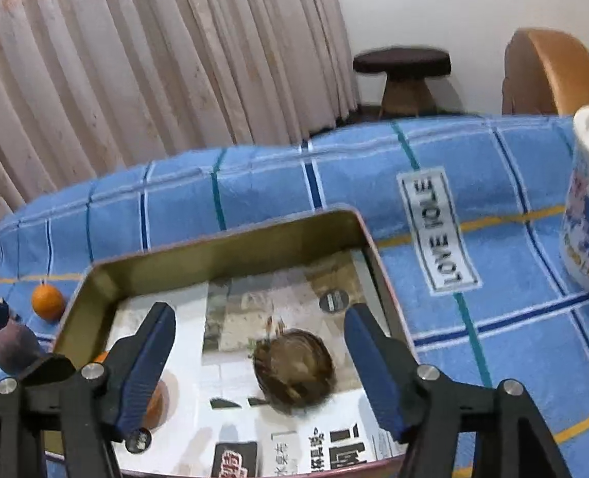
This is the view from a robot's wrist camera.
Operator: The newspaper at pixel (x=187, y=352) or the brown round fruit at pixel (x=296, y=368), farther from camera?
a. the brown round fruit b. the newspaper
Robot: b.
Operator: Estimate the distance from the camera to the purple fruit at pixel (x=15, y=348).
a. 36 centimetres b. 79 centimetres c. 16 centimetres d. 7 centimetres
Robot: c.
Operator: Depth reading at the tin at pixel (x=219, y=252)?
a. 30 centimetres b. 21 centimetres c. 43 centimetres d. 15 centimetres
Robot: b.
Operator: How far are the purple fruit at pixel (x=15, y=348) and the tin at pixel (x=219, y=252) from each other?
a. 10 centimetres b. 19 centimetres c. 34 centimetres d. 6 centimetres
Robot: b.
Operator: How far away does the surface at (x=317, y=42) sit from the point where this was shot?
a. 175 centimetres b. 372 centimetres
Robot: a.
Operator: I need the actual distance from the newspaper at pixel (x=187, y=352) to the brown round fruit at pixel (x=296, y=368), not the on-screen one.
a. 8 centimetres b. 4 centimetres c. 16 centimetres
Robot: a.
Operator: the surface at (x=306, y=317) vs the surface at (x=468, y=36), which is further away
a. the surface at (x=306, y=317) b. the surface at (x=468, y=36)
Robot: b.
